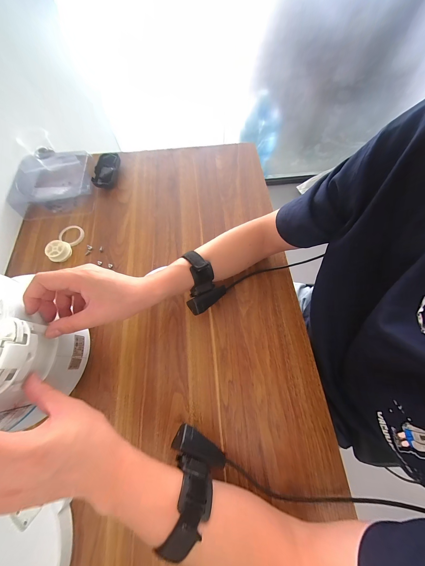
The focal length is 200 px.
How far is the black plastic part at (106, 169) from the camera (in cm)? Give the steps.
Endpoints: (110, 152), (103, 188)
Actual size ≈ 9.8 cm
Size in the image = √((110 - 103)² + (188 - 152)²) = 37 px
Depth = focal length · actual size / size in the image = 200 · 9.8 / 37 = 53.0 cm
